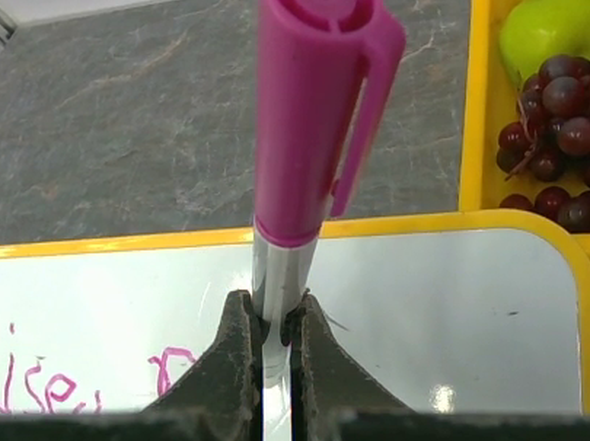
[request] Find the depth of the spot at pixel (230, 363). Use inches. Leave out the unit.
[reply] 3.7
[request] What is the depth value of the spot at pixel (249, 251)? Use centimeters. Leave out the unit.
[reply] 20.4
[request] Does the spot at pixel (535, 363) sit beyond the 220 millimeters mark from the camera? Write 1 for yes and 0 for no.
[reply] 0
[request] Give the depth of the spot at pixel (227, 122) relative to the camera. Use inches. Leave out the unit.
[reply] 20.3
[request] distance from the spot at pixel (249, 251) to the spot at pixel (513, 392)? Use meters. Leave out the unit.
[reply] 0.098
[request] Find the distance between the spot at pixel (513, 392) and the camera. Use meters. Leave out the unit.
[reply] 0.173
